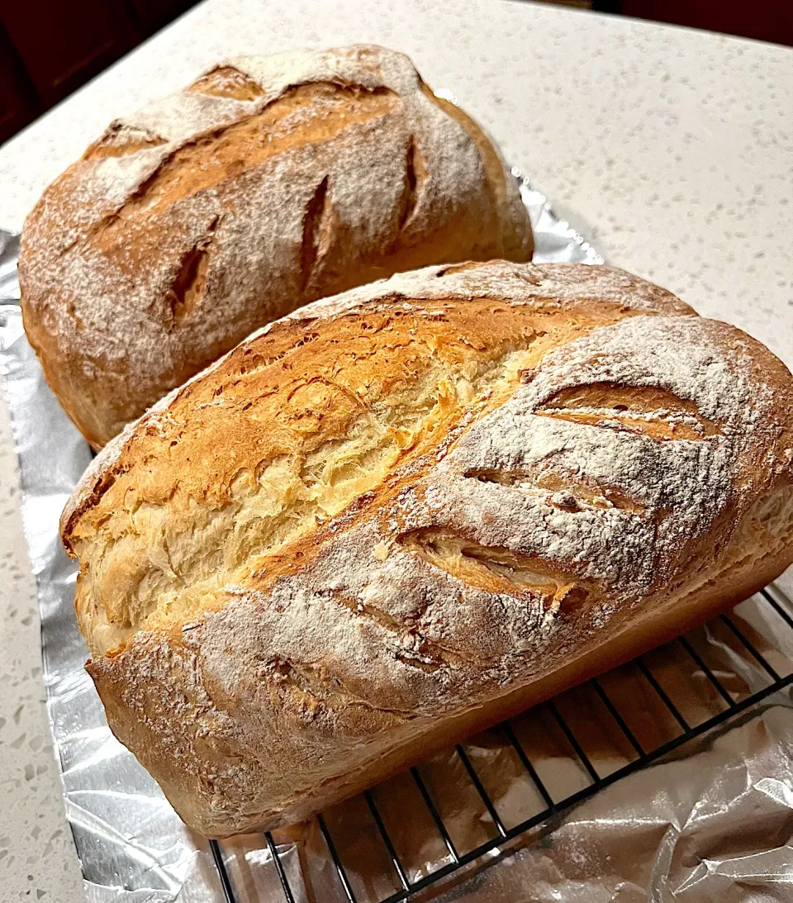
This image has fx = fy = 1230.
Do you know how wide the loaf of bread at (x=250, y=220) is?
Answer:
Approx. 10.6 cm
I'd like the real length of the loaf of bread at (x=250, y=220), please.
Answer:
Approx. 21.0 cm
